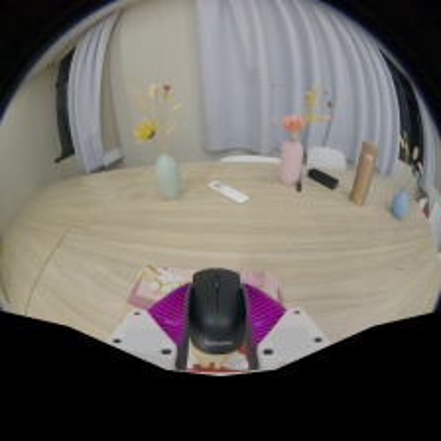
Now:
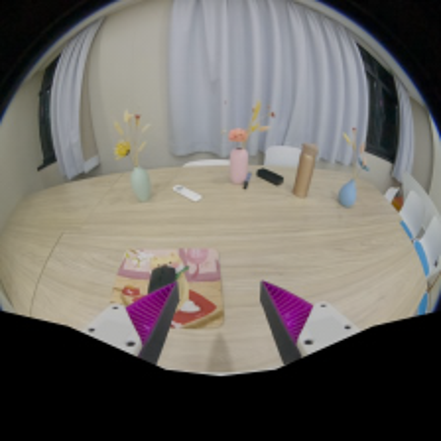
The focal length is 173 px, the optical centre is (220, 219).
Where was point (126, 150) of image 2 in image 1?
[151, 131]
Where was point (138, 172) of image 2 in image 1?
[166, 161]
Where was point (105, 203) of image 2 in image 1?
[122, 199]
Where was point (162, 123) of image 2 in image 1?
[193, 114]
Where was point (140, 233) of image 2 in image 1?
[165, 242]
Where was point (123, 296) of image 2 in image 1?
hidden
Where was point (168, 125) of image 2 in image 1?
[200, 117]
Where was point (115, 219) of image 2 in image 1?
[132, 220]
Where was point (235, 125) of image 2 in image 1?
[275, 120]
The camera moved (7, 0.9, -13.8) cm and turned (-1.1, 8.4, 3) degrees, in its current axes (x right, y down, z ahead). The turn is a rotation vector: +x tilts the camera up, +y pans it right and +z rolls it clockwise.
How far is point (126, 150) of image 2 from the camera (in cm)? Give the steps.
Match in image 1: (151, 131)
Lens distortion: too large to triangulate
Estimated depth ≈ 47.1 cm
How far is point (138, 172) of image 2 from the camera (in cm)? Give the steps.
Match in image 1: (166, 161)
Lens distortion: too large to triangulate
Estimated depth ≈ 52.6 cm
